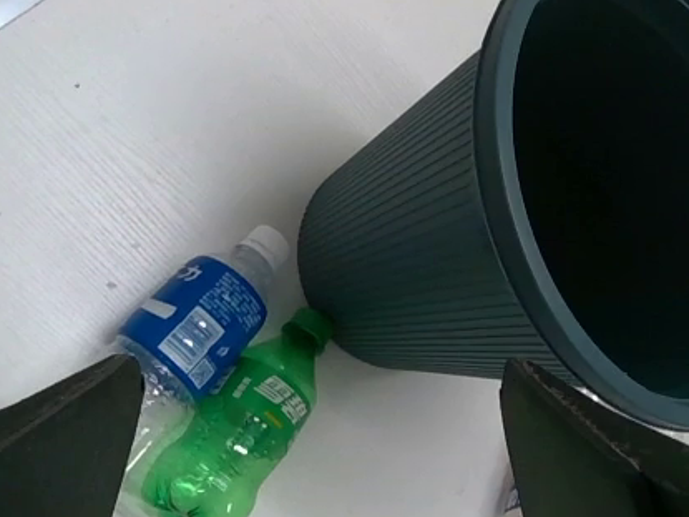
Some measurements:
fingertips to the green bottle @ x=205, y=482, forward component along the gripper's axis only?
1. 3.6 centimetres
2. 11.9 centimetres
3. 6.5 centimetres
3
What's the lateral misalignment of the green bottle @ x=205, y=482 relative to the jaws?
1. 6.9 centimetres to the left
2. 6.9 centimetres to the right
1
What side-to-side motion aligns the claw with the white cap @ x=266, y=241?
1. 4.3 centimetres to the left
2. 4.3 centimetres to the right
1
Along the approach direction, how far is the white cap @ x=266, y=241 past the fingertips?
1. 53.8 centimetres
2. 20.8 centimetres
3. 12.9 centimetres
4. 33.4 centimetres
2
